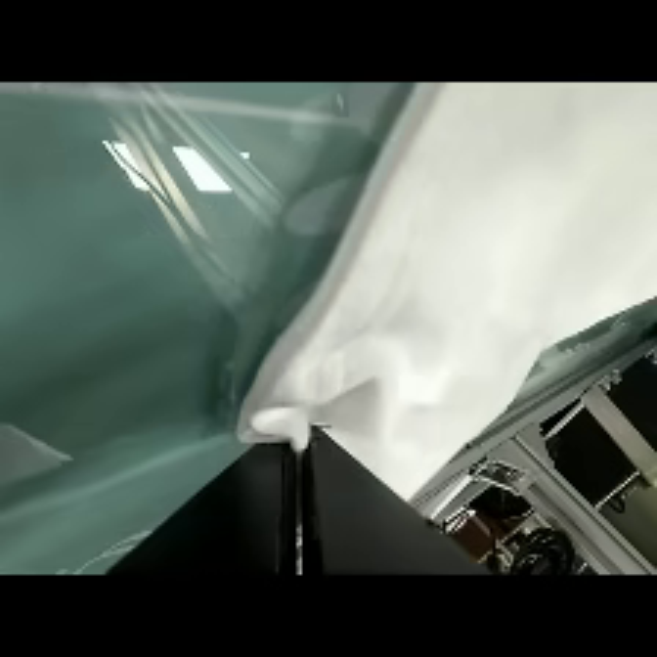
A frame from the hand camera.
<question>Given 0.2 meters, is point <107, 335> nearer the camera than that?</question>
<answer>yes</answer>
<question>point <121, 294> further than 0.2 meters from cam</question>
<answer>no</answer>
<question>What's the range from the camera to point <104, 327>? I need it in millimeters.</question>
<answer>about 108 millimeters</answer>
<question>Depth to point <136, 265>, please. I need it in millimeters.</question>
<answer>about 102 millimeters</answer>
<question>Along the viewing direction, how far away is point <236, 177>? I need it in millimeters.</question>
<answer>about 102 millimeters</answer>
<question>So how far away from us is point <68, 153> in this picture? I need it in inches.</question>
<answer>about 3.2 inches</answer>
